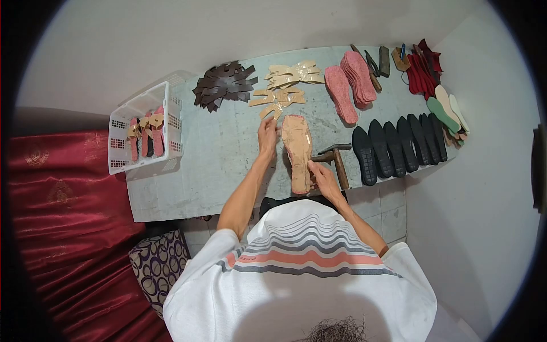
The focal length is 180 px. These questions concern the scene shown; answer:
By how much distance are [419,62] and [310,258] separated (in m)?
1.050

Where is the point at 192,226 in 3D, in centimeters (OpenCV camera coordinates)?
(-84.7, 56.9, 153.5)

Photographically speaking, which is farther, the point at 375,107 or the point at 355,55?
the point at 375,107

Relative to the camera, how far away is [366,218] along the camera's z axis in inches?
55.33

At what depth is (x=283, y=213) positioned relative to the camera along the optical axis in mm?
424

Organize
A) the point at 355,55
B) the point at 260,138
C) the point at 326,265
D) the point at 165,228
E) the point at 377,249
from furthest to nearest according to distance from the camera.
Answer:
1. the point at 165,228
2. the point at 355,55
3. the point at 260,138
4. the point at 377,249
5. the point at 326,265

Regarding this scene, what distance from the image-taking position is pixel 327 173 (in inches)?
19.84

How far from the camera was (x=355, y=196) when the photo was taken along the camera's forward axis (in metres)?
1.344

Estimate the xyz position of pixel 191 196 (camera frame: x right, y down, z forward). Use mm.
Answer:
(-389, 122, 717)

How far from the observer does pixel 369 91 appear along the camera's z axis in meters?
0.590

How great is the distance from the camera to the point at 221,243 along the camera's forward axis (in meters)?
0.313

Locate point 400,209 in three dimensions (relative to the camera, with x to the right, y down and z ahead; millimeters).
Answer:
(1152, 384, 1324)

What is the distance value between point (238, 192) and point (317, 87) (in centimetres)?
55.3

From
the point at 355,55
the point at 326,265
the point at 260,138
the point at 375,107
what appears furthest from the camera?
the point at 375,107

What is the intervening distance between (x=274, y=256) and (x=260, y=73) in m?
0.724

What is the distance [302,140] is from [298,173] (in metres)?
0.100

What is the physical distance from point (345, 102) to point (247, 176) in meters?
0.479

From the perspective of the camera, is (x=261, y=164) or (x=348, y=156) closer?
(x=261, y=164)

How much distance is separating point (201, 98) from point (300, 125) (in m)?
0.496

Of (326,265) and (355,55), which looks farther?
(355,55)

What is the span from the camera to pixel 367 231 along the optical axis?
414 millimetres

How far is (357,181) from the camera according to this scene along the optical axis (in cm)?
67.0

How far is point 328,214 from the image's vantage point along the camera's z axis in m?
0.426
